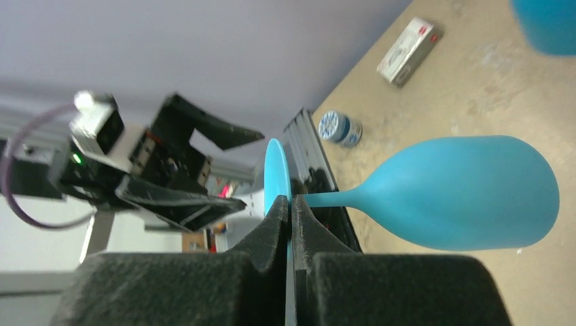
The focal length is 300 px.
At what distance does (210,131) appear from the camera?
0.378m

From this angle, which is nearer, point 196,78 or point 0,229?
point 196,78

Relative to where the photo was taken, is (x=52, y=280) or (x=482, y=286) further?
(x=52, y=280)

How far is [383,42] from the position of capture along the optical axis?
62.4cm

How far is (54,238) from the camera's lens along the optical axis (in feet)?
7.235

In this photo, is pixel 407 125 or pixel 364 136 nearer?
pixel 407 125

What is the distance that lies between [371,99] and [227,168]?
1.581 feet

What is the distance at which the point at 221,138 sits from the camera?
0.386m

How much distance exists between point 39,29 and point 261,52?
39.4 centimetres

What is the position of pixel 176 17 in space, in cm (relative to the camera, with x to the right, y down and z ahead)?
(-21.6, -27.8, 54.3)

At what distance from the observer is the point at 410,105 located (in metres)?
0.542

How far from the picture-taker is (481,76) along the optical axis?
17.68 inches

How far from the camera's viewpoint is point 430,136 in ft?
1.631

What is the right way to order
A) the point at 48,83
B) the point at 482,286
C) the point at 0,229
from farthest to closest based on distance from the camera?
the point at 0,229 > the point at 48,83 > the point at 482,286

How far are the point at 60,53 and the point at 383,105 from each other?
2.050 feet

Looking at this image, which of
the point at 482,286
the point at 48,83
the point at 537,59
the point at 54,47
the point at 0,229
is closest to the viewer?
the point at 482,286

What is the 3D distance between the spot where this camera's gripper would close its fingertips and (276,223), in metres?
0.050

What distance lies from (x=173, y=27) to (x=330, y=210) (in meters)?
0.475

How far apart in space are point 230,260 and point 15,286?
9.627 ft

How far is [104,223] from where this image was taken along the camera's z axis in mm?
1126

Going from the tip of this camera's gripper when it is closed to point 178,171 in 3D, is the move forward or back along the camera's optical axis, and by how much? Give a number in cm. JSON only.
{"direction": "forward", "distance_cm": 21.0}

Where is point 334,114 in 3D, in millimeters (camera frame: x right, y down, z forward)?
(83, -108, 599)

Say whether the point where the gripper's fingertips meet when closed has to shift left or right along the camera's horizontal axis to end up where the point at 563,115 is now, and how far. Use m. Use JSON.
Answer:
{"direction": "right", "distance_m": 0.336}

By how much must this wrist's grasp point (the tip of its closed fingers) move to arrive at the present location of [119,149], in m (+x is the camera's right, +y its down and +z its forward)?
(-0.186, -0.035, 0.166)

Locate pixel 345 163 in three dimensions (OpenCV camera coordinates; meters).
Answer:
(0.114, -0.010, 0.648)

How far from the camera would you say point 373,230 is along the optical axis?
21.83 inches

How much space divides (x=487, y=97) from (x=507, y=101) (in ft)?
0.095
